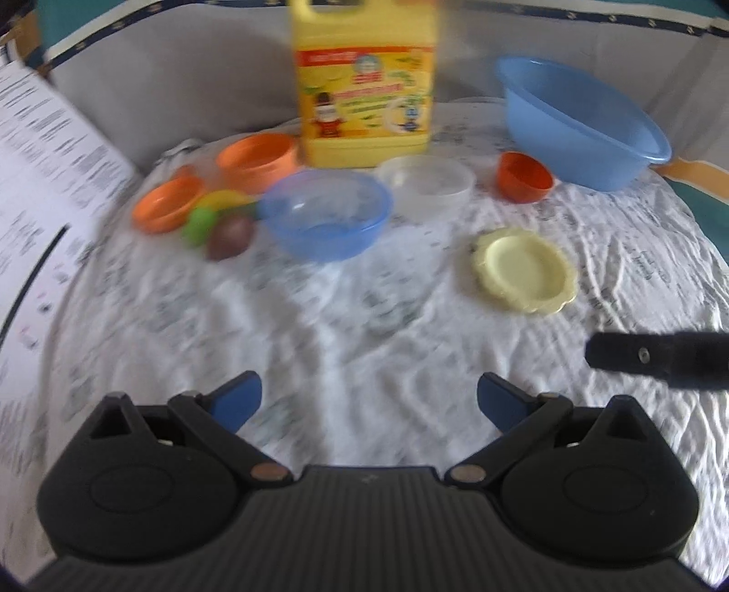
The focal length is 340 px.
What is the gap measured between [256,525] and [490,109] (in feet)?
1.79

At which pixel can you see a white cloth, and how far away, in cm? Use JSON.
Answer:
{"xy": [365, 346], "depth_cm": 23.3}

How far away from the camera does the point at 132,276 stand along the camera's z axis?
288 mm

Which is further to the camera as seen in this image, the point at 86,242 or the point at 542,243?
the point at 86,242

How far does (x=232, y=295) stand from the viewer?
266 millimetres

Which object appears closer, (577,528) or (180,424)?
(577,528)

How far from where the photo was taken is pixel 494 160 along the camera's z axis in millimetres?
380

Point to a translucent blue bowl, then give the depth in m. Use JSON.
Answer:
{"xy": [326, 214], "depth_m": 0.302}

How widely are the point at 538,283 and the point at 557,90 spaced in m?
0.40

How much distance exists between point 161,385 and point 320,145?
0.30m

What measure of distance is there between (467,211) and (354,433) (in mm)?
239

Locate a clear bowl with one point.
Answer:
[426, 185]

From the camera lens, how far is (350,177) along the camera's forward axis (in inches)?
11.68

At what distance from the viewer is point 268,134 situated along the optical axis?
0.38 meters

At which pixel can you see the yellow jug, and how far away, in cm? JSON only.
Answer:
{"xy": [365, 87], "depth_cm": 30.8}

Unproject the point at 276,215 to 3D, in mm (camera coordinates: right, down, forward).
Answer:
(-73, -62, 260)

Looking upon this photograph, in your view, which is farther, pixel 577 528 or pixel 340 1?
pixel 340 1

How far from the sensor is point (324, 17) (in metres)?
0.25

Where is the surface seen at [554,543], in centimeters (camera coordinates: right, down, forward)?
(3.0, 4.1, 3.7)

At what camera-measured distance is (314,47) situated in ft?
0.89

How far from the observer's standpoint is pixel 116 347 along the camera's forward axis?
237 millimetres
